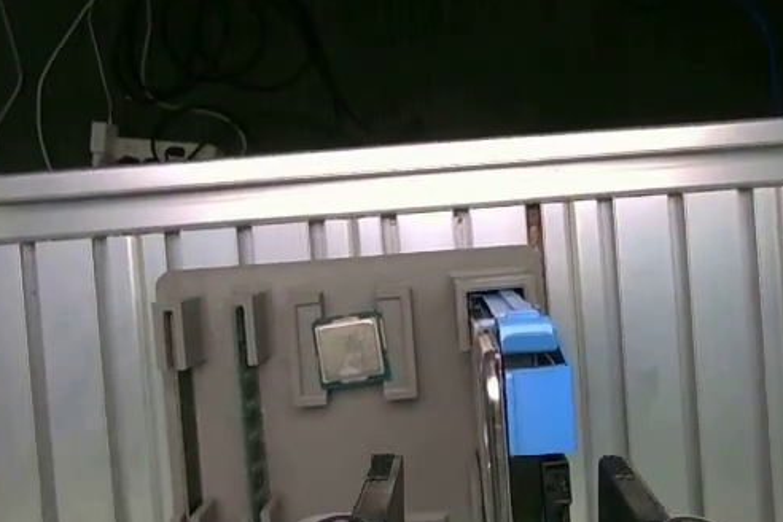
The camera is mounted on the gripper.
the processor chip at 347,341 how wide

3.5 cm

what is distance of the processor chip at 347,341 to the camera

32.7 cm

